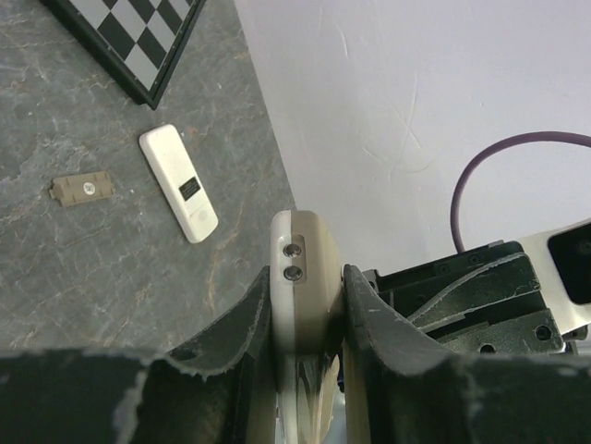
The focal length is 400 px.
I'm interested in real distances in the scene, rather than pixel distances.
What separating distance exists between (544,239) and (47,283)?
35.0 centimetres

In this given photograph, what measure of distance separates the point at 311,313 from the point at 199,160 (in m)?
0.448

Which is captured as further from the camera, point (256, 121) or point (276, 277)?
point (256, 121)

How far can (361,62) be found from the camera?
2.310 feet

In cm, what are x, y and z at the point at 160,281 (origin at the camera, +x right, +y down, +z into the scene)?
(-14.0, 6.2, 42.1)

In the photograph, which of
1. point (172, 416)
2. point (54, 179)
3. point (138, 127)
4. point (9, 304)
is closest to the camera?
point (172, 416)

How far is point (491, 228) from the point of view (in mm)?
713

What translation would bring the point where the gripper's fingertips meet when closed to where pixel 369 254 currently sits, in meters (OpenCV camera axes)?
(0.146, 0.048, 0.657)

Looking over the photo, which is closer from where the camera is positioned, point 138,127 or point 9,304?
point 9,304

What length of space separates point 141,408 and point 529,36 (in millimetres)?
758

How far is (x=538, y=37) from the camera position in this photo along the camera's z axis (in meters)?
0.607

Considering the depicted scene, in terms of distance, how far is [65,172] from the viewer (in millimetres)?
345

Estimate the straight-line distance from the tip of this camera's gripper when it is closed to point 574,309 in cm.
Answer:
17.1

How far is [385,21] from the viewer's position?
0.673m

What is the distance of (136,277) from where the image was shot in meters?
0.393

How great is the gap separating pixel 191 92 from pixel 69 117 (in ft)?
0.670

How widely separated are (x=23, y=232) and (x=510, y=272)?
332 mm

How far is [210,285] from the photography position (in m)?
0.494

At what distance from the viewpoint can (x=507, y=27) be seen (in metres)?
0.617

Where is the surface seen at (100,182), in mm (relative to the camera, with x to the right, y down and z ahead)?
(-178, -36, 374)

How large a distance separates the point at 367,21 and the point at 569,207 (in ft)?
1.560

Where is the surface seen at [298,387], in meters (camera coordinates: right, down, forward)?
(0.001, 0.045, 0.109)

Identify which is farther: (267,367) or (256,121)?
(256,121)

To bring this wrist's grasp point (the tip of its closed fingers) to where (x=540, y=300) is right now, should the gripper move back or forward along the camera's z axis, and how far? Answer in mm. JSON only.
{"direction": "forward", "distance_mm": 53}

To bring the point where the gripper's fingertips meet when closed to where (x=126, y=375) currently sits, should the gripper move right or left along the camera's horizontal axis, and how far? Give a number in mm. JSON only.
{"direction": "left", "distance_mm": 20}

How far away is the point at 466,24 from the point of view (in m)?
0.634

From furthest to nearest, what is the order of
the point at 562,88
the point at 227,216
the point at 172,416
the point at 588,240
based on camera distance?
the point at 562,88
the point at 227,216
the point at 588,240
the point at 172,416
